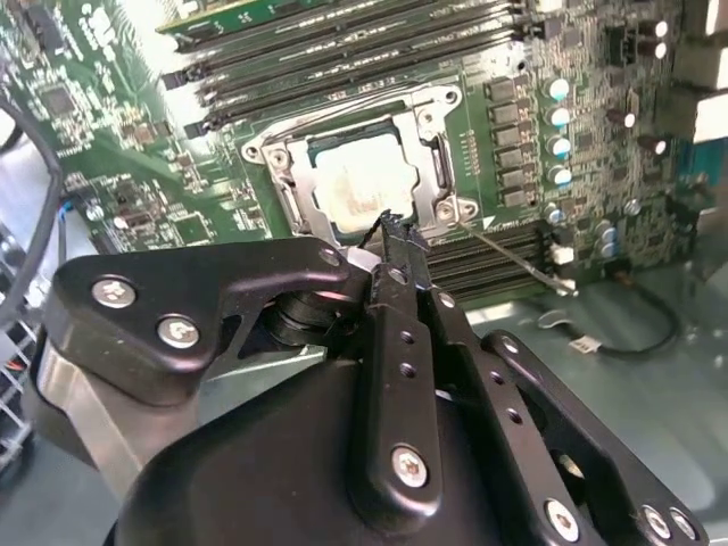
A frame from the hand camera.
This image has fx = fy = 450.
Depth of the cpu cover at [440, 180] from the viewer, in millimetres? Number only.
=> 213
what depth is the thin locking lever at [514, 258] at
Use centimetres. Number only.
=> 24.0
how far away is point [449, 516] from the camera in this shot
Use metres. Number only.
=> 0.065
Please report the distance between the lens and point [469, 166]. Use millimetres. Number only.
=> 216
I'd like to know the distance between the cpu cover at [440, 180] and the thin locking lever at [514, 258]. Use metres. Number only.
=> 0.063
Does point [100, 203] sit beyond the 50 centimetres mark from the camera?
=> no
